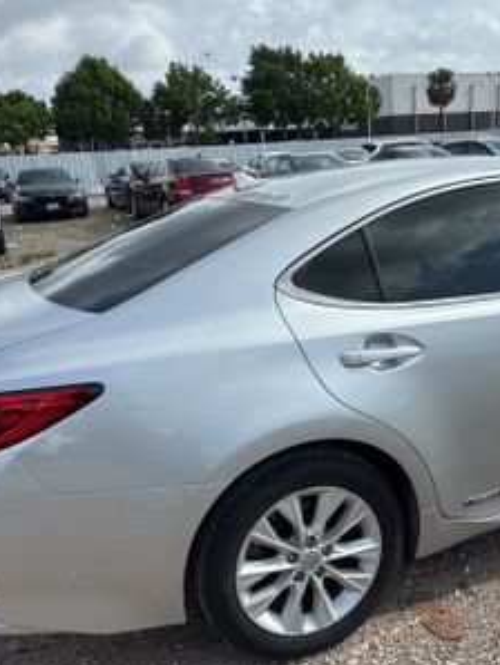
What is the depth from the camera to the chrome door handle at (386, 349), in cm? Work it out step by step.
Edges: (340, 352), (423, 352)
Actual size parallel to the image plane ≈ 24.1 cm
Size in pixels = 423 - 340 = 83 px
Focal length ≈ 670 px
Distance = focal length · actual size / size in pixels = 670 · 24.1 / 83 = 194.5 cm
